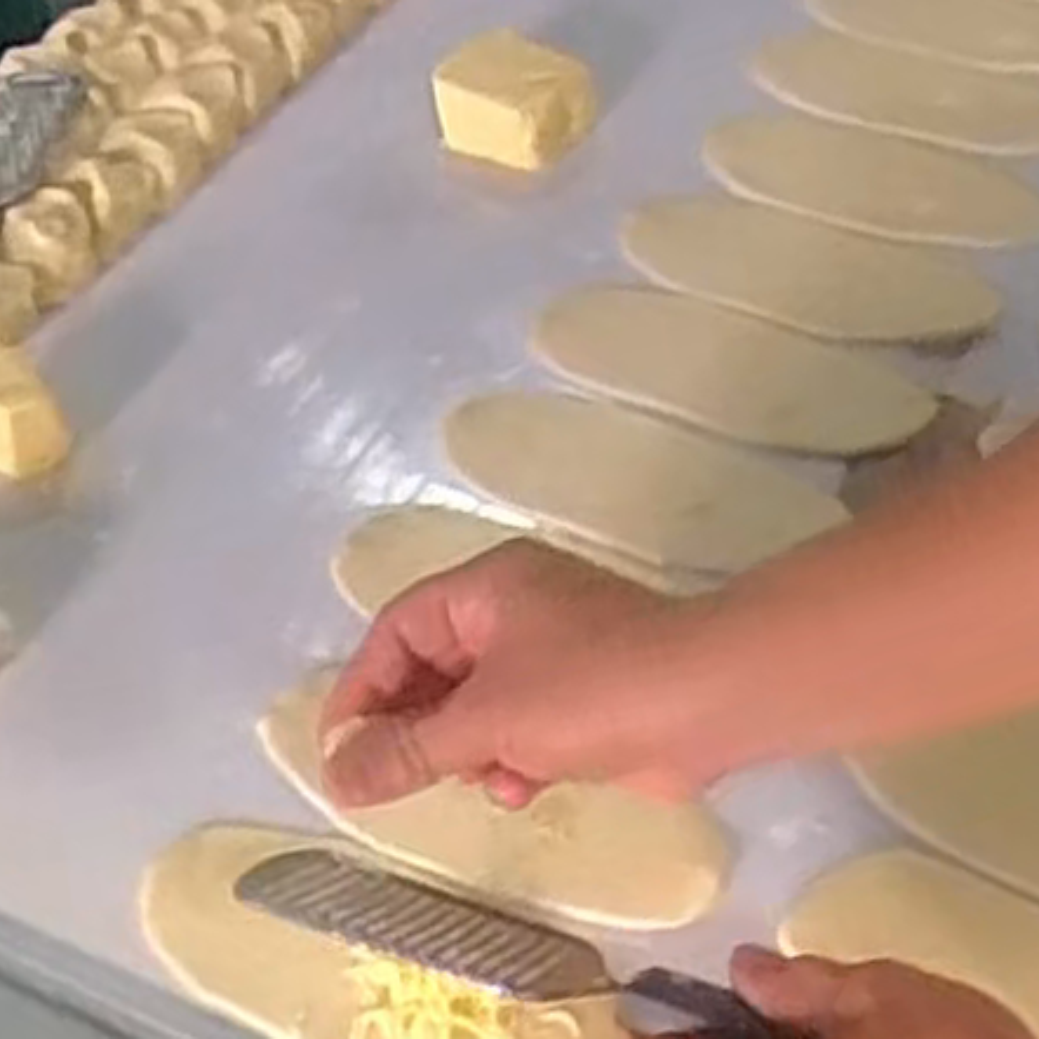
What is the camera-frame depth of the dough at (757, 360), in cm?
77.8
